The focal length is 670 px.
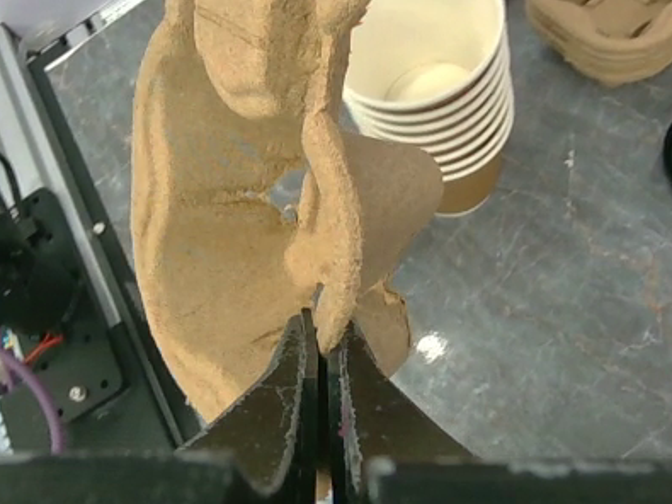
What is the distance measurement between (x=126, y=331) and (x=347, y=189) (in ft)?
1.42

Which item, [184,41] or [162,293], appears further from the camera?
[162,293]

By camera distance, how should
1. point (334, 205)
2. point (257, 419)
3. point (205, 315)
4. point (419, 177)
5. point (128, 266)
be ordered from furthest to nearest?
point (128, 266) → point (205, 315) → point (419, 177) → point (334, 205) → point (257, 419)

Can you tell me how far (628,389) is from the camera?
40.5cm

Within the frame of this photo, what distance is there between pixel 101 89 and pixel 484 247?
0.37 meters

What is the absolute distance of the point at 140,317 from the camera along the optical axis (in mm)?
511

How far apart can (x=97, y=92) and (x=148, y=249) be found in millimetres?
459

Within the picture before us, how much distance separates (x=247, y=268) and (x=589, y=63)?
31.5 centimetres

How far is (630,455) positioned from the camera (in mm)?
393

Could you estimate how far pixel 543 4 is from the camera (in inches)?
16.63

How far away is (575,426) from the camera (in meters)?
0.41

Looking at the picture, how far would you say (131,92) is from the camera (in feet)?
1.93

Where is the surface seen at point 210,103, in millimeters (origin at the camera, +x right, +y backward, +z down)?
(-33, -177, -40)

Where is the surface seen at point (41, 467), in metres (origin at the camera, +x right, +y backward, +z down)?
(-0.015, -0.035, 0.011)

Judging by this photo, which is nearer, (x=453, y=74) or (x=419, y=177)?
(x=419, y=177)

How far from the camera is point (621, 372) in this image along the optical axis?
16.08 inches

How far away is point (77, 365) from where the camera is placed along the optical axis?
0.50 metres

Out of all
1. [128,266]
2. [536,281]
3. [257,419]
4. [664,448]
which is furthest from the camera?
[128,266]

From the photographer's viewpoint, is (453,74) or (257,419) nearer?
(257,419)

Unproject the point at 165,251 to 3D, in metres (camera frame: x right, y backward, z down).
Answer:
(-0.049, -0.193, 0.000)

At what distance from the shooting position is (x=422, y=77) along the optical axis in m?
0.40

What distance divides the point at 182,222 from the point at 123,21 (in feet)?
1.65

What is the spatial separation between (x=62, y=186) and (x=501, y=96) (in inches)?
15.53
